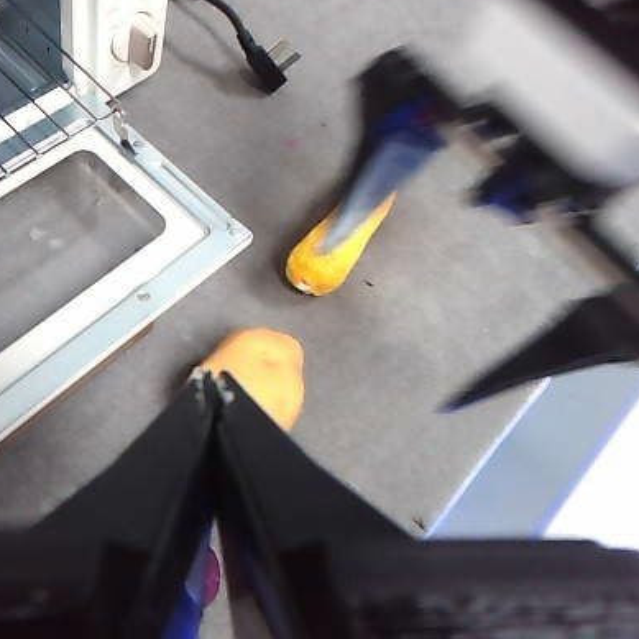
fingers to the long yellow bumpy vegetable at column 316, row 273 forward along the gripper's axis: 35.4 centimeters.
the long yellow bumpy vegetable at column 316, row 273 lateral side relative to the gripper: Right.
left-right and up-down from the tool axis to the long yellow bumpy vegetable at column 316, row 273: Right 6.8 centimeters and down 12.0 centimeters.
